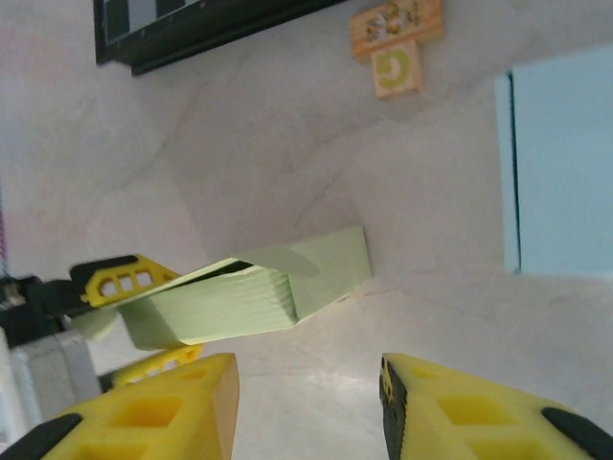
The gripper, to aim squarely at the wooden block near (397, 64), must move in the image up.
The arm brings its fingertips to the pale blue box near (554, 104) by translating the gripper 11.7 centimeters right, 4.8 centimeters up and 11.6 centimeters forward.
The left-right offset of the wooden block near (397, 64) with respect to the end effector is 5.9 centimeters right.
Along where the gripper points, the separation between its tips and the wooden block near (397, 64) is 19.8 centimeters.
